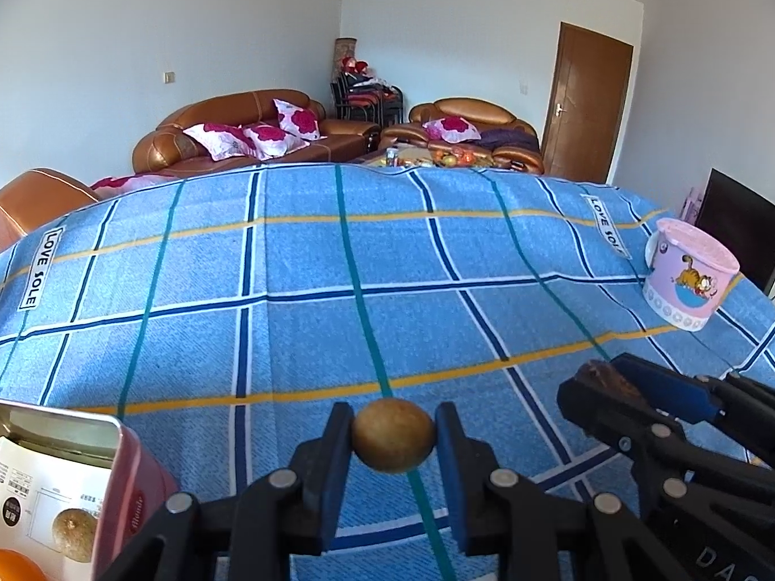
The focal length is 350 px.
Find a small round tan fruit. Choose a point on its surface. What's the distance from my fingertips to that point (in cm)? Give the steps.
Where the fingertips would meet: at (392, 416), depth ≈ 13.1 cm
Small round tan fruit: at (394, 436), depth ≈ 10.4 cm
Ahead = object depth - fingertip depth = 10.4 - 13.1 = -2.7 cm
Right of the fingertips ≈ 0.0 cm
Down from the fingertips ≈ 0.0 cm
Distance = sqrt(ahead^2 + right^2 + down^2) = sqrt((-2.7)^2 + 0.0^2 + 0.0^2) = 2.7 cm
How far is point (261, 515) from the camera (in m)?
0.06
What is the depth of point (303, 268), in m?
0.24
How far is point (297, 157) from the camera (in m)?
2.10
